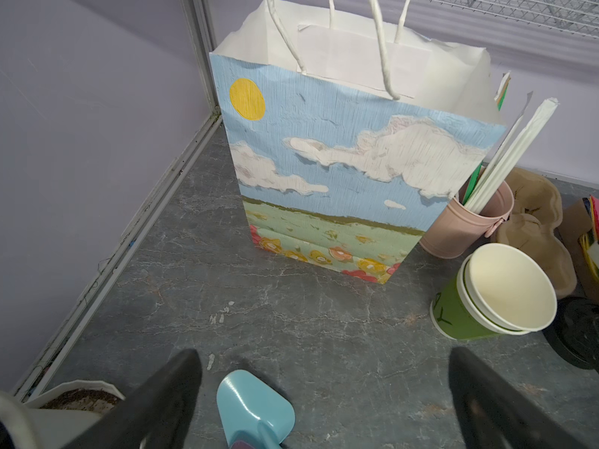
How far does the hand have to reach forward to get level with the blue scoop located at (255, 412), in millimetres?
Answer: Estimated 102 millimetres.
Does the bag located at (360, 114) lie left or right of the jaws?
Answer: Right, that's it.
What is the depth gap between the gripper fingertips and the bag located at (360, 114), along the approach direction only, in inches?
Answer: About 5.2 inches.
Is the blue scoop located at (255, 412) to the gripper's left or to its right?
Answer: Pretty sure it's left.
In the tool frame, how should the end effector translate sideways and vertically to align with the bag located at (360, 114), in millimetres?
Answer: The in-plane displacement from the gripper axis to the bag located at (360, 114) amounts to 32 millimetres to the right and 70 millimetres up.
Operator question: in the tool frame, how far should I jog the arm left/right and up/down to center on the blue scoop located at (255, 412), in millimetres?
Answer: You'd move 69 millimetres to the left and 217 millimetres down.
